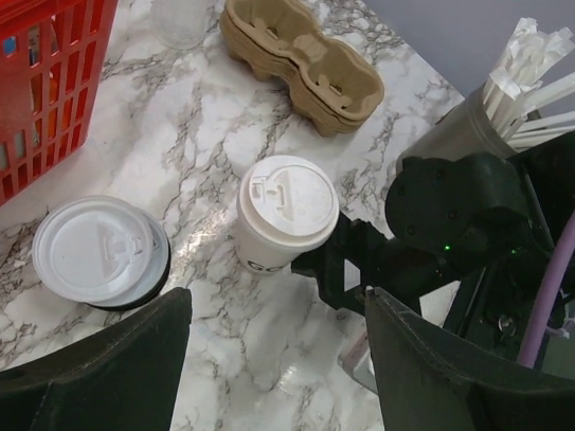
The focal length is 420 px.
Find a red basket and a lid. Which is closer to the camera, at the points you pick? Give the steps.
Red basket: at (29, 42), depth ≈ 23.1 cm
Lid: at (92, 247), depth ≈ 35.1 cm
Comparison: 23.1 < 35.1
Closer: red basket
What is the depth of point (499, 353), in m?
0.541
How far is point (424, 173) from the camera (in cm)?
25.7
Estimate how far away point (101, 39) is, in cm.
28.6
